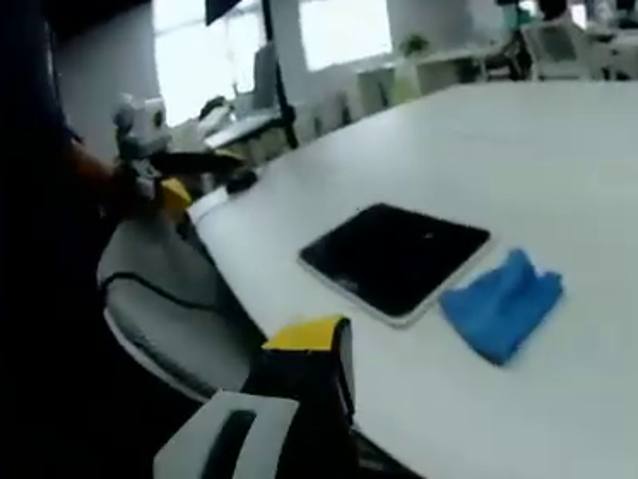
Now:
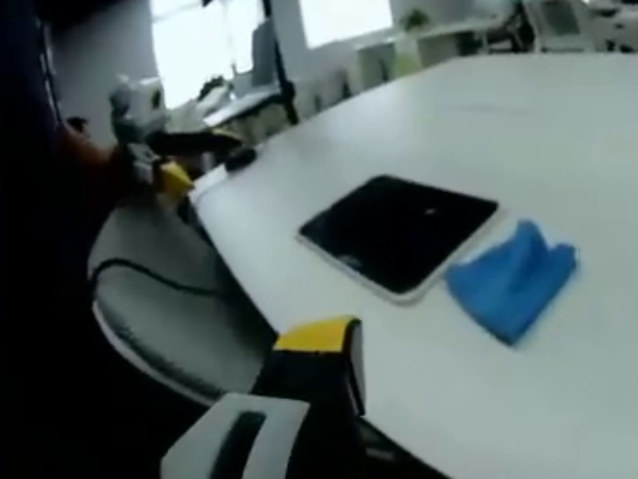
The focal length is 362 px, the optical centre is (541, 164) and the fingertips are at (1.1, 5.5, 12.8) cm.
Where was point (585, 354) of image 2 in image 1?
[571, 376]
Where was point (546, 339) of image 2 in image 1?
[536, 361]
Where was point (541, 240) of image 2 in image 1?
[531, 267]
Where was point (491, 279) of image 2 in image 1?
[483, 303]
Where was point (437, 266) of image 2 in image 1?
[431, 290]
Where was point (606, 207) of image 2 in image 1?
[595, 234]
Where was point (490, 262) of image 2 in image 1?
[482, 287]
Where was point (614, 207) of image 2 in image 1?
[603, 234]
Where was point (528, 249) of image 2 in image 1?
[519, 275]
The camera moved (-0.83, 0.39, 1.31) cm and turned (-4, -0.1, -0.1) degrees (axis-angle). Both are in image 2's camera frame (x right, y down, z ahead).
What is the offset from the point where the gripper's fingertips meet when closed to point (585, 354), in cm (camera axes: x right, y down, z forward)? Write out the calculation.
Same point in image 1: (571, 376)
Lens distortion: large, but it has little effect on this depth
Without the rotation = (571, 376) rotated by (4, 0.1, 0.1) degrees = (570, 343)
Parallax in x = 570 - 585 = -15 px
Pixels from centre = 570 - 541 = 29 px
Depth = (focal length * move right - pixels from centre * move ahead) / parallax = (362 * (-0.83) - 29 * 1.31) / (-15) = (-300.46 - 37.99) / (-15) = -338.45 / (-15) = 22.6 cm
Right of the camera: about 3.0 cm
Down from the camera: about 13.3 cm
Offset = (right, down, depth) - fingertips = (3.0, 13.3, 22.6) - (1.1, 5.5, 12.8) = (1.9, 7.8, 9.8) cm
Between the fingers? no
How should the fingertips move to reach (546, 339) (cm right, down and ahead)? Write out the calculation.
Same point in image 1: (536, 361)
Lens distortion: too large to triangulate
Depth: about 23.5 cm
Right of the camera: about 0.3 cm
Down from the camera: about 12.4 cm
Offset = (right, down, depth) - fingertips = (0.3, 12.4, 23.5) - (1.1, 5.5, 12.8) = (-0.8, 6.9, 10.7) cm
Between the fingers? no
